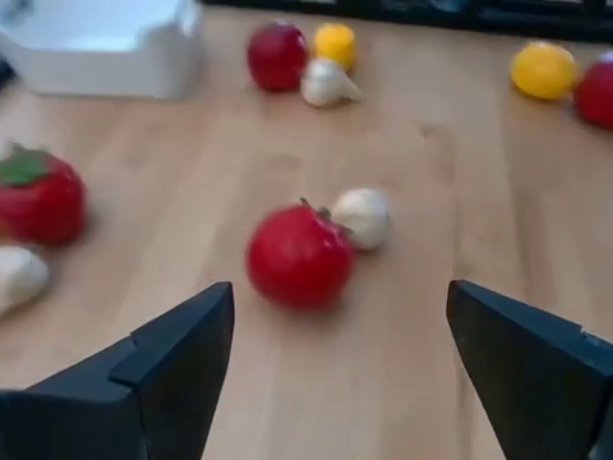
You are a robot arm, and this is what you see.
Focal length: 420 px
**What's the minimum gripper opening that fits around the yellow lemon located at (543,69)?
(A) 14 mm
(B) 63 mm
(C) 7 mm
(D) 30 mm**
(B) 63 mm

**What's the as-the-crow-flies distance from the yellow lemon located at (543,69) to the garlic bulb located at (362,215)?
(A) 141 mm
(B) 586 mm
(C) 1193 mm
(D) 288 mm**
(D) 288 mm

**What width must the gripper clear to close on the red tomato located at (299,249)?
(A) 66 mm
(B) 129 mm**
(A) 66 mm

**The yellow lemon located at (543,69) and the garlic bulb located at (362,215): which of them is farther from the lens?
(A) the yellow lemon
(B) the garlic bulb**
(A) the yellow lemon

